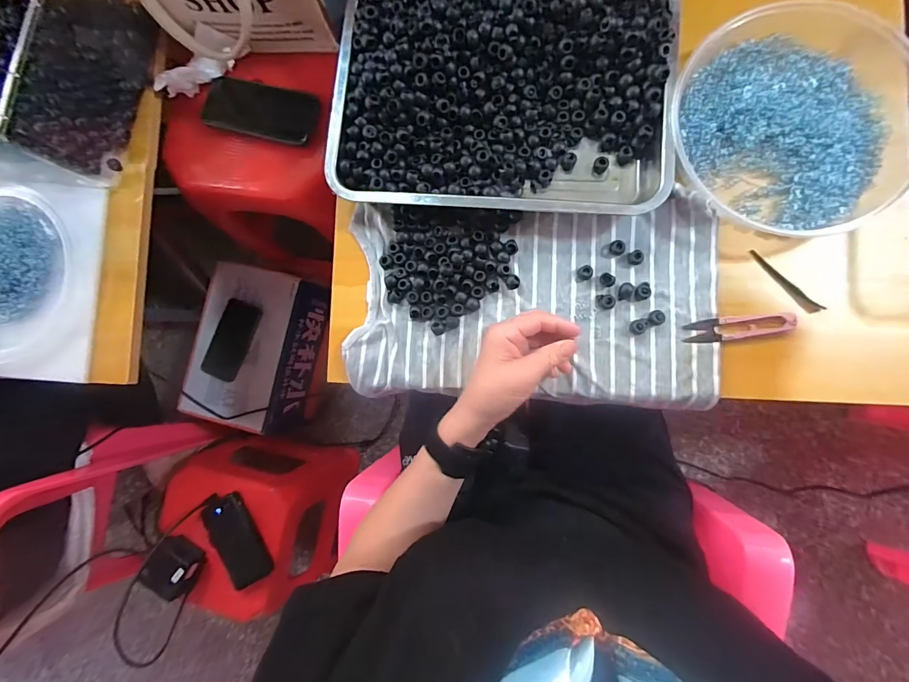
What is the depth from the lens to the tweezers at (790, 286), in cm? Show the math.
Edges: (748, 252), (822, 311)
True size parallel to the image plane ≈ 9.5 cm
Apparent size = √((822 − 748)² + (311 − 252)²) = 95 px
Focal length ≈ 400 px
Distance = focal length × true size ÷ apparent size = 400 × 9.5 ÷ 95 = 40.0 cm
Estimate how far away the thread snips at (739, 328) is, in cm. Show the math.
Edges: (683, 329), (797, 322)
True size parallel to the image plane ≈ 11.5 cm
Apparent size = √((797 − 683)² + (329 − 322)²) = 114 px
Distance = focal length × true size ÷ apparent size = 400 × 11.5 ÷ 114 = 40.4 cm
